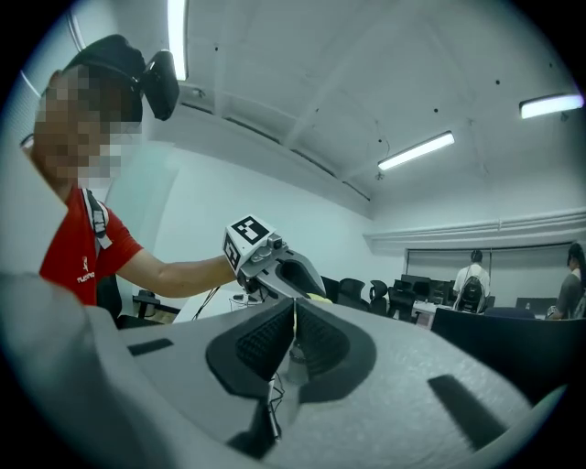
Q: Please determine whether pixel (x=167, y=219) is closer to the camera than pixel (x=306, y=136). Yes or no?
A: Yes.
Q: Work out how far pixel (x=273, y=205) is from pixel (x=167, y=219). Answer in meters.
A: 1.70
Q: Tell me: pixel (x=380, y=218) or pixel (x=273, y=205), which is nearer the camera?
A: pixel (x=273, y=205)
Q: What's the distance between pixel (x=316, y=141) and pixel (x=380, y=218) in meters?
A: 2.47
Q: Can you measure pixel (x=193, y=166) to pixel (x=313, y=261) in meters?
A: 2.67
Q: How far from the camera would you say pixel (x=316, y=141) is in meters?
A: 2.53
